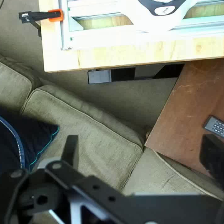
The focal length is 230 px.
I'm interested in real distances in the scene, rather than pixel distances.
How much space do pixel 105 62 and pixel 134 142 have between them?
1.651 ft

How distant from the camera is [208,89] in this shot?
79.9 cm

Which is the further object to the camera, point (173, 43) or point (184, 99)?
point (184, 99)

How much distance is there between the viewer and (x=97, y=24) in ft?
2.017

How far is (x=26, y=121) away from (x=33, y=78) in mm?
253

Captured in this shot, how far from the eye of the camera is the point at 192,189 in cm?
71.7

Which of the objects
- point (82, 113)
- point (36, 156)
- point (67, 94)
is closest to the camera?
point (36, 156)

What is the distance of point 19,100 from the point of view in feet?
3.696

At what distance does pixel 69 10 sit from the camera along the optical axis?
58.6 centimetres

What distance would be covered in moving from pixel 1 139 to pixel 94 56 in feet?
1.939

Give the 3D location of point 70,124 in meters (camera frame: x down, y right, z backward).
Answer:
(0.059, -0.194, -1.057)

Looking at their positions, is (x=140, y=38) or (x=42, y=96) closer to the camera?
(x=140, y=38)

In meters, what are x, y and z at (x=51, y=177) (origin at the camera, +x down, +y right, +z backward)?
(0.031, -0.029, -0.107)

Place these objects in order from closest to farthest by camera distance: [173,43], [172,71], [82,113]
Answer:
[173,43] < [82,113] < [172,71]

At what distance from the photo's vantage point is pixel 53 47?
23.85 inches

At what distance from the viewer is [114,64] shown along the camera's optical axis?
594 millimetres

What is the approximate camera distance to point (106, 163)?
3.299ft

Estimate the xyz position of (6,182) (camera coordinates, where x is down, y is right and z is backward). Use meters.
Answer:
(0.031, -0.047, -0.099)

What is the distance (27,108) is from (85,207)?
1.118 meters

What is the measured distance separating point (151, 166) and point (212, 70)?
40.1cm

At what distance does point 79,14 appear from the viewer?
1.917 ft

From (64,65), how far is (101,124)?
480 mm
